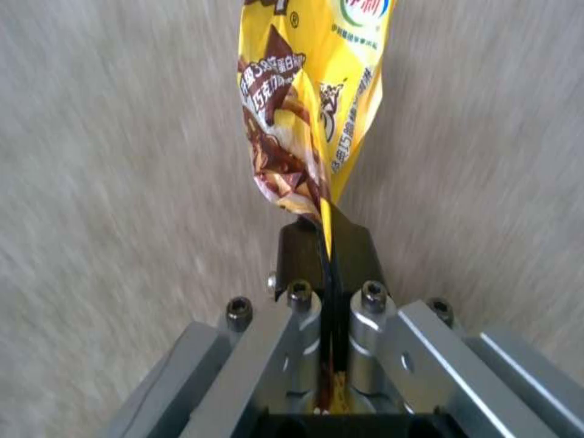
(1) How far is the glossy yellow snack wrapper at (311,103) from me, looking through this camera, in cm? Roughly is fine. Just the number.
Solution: 12
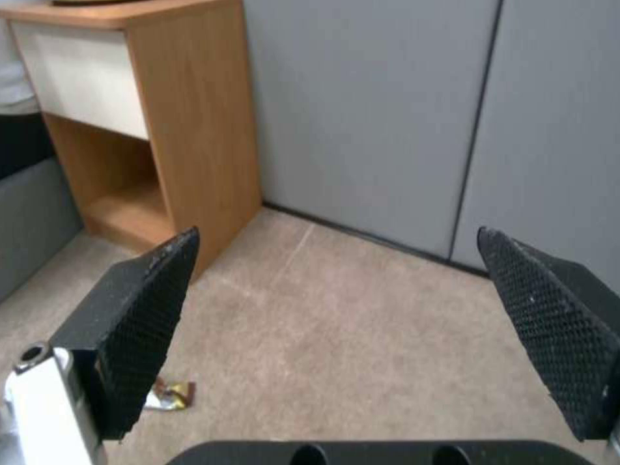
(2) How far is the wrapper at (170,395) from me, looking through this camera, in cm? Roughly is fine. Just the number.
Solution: 55
